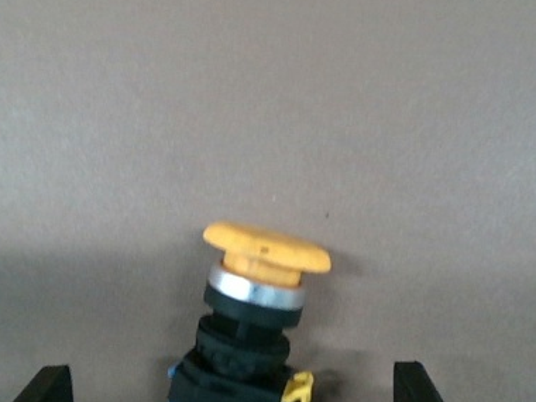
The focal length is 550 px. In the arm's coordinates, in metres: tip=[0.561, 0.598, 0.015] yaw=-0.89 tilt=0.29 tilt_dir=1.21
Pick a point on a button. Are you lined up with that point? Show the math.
Button: at (247, 340)
Spot straight below the gripper: (234, 371)
Gap right in the image ≈ 0.007 m
Gap up in the image ≈ 0.011 m
Image right, in the arm's axes = (cos(yaw), sin(yaw)) = (cos(-0.89), sin(-0.89)) = (0.629, -0.777)
Image up, in the arm's axes = (-sin(yaw), cos(yaw)) = (0.777, 0.629)
Move = gap right · image right + gap up · image up = 0.007 · (0.629, -0.777) + 0.011 · (0.777, 0.629) = (0.013, 0.001) m
New position = tip + move = (0.561, 0.598) + (0.013, 0.001) = (0.574, 0.599) m
Length of the move = √(0.013² + 0.001²) = 0.013 m
Lined up (within 0.02 m)? 0.013 < 0.02, so yes
